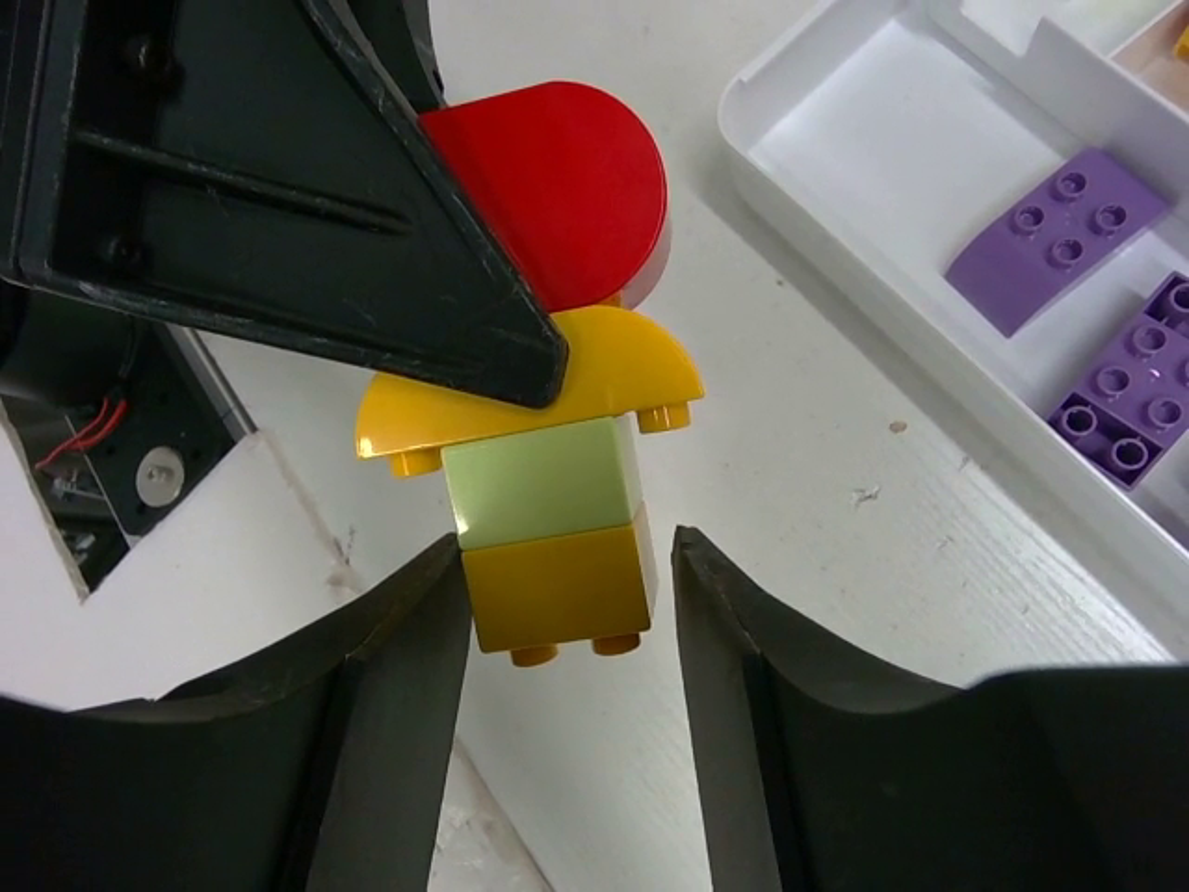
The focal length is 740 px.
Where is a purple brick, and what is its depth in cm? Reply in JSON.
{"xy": [1091, 205], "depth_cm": 23.1}
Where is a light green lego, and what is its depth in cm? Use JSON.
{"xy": [554, 482], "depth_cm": 12.8}
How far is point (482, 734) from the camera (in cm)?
28.9
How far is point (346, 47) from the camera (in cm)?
11.1
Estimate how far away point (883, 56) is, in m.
0.28
